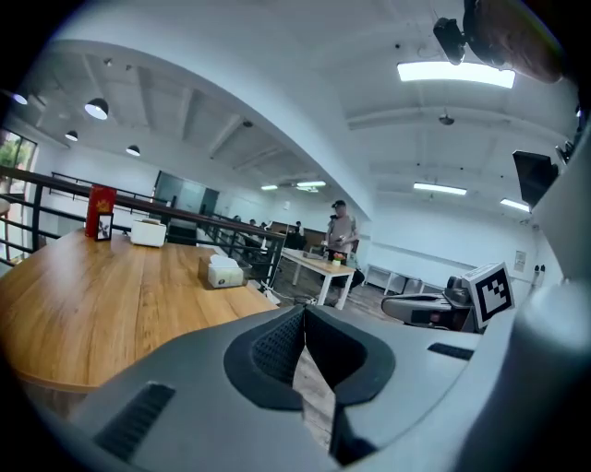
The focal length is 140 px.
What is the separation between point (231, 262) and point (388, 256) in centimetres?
477.0

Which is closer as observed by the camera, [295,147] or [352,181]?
[295,147]

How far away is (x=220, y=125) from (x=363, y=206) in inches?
199.59

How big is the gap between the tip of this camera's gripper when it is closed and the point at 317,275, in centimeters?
421.4

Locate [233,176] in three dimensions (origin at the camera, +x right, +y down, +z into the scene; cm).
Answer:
(-330.1, -287.3, 627.5)

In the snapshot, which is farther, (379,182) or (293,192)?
(293,192)

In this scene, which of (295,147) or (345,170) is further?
(345,170)

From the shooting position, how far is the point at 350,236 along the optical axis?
2677 mm

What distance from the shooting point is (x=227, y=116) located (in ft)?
9.961

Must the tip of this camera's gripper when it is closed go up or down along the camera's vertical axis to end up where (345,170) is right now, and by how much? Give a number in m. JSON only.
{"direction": "up", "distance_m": 1.403}

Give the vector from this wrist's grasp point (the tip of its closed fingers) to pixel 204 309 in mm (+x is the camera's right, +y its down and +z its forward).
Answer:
(-320, 192, 266)

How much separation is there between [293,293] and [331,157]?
8.466 feet

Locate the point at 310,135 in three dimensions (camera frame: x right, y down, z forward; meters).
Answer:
(0.157, -1.471, 1.817)

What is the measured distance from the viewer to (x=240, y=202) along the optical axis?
6573 mm

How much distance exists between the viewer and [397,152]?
270.0 cm

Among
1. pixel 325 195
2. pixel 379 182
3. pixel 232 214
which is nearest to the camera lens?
pixel 379 182

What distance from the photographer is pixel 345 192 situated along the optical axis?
2844 millimetres

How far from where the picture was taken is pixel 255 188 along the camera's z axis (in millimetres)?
6777

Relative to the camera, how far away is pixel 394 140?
2.399 meters

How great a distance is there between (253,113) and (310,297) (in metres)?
2.864

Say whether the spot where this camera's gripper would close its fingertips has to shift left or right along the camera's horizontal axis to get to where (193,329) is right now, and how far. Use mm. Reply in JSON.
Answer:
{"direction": "left", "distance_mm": 293}

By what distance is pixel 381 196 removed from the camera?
4.512m

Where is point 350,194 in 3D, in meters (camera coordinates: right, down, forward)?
(1.126, -0.907, 2.980)

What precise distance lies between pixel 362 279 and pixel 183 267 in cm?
362.6

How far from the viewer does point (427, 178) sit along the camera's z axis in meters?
2.839

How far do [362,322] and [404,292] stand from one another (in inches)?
197.13

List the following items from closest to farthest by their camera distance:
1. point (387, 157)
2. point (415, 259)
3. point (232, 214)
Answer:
point (387, 157) < point (415, 259) < point (232, 214)
